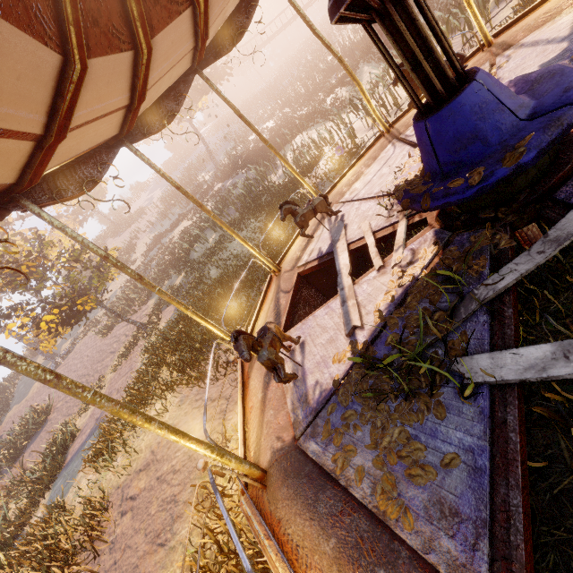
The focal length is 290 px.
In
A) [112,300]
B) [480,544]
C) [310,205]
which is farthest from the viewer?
[112,300]

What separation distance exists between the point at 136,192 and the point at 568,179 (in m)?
69.2

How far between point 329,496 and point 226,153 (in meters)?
36.4

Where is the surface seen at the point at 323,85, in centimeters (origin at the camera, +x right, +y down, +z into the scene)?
(336, -1815, 2588)

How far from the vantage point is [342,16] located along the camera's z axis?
2264 mm

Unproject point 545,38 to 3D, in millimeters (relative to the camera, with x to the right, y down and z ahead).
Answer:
(3465, -3321, 3830)

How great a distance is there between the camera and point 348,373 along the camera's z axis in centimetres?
283

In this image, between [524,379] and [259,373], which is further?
[259,373]

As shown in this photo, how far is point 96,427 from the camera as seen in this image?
1041cm

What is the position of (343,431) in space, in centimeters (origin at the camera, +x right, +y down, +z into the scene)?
(47, 121, 238)

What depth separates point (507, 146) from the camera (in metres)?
2.28

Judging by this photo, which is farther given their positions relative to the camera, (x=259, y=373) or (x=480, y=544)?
(x=259, y=373)

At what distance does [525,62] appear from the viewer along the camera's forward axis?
386cm

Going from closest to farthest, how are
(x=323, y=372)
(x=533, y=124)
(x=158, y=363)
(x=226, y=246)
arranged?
(x=533, y=124) → (x=323, y=372) → (x=158, y=363) → (x=226, y=246)

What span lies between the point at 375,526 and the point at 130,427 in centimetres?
760

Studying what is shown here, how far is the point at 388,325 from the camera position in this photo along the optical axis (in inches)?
108

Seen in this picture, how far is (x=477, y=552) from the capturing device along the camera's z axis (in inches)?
55.5

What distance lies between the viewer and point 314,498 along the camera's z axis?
2.17 m

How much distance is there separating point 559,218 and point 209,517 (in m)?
5.22

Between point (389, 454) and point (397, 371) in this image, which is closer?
point (389, 454)

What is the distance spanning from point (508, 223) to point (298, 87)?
33.7 metres

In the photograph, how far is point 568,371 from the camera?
61.5 inches

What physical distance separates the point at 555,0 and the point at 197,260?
52.8ft
